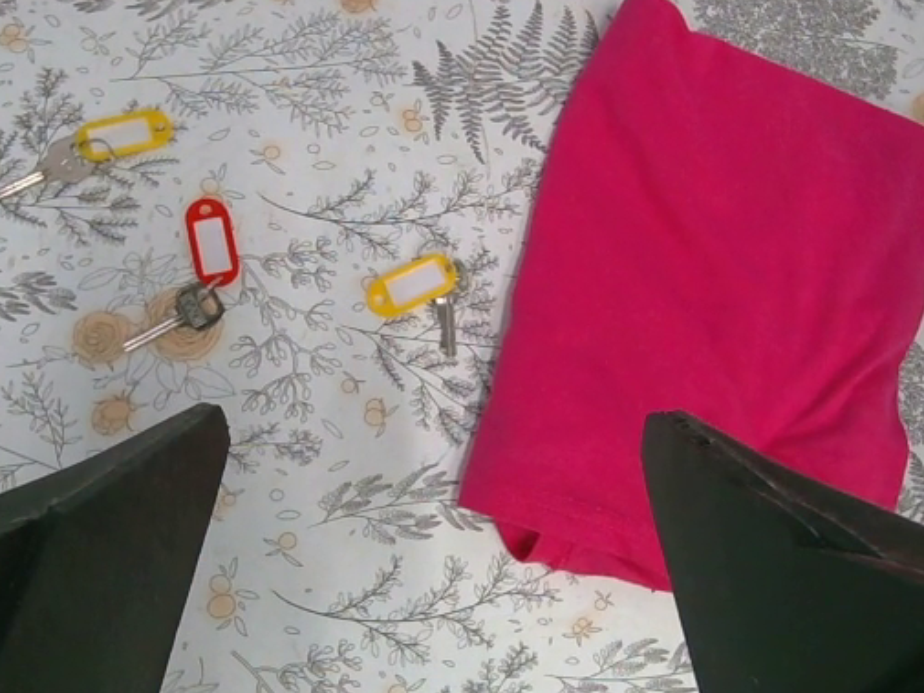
Which side of the yellow tag near (141, 130) would you tap to send it away from the middle of the picture, left or right?
=> Right
Suppose two copies of the magenta cloth near (734, 222) slid sideways at the same speed in opposite directions. Which way, left or right, is the one that exits the photo last going?
=> Left
